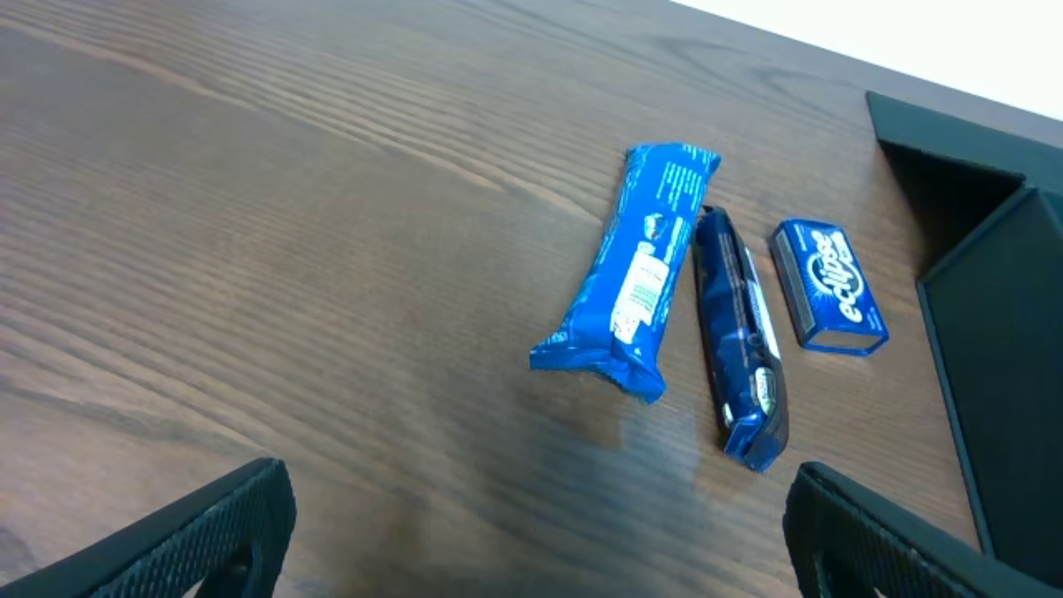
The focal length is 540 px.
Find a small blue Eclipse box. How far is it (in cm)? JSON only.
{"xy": [839, 324], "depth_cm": 26.5}
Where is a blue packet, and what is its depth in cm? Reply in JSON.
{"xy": [607, 338], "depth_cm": 21.7}
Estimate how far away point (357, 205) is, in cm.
29.0
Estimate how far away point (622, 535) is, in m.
0.207
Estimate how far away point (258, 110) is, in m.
0.325
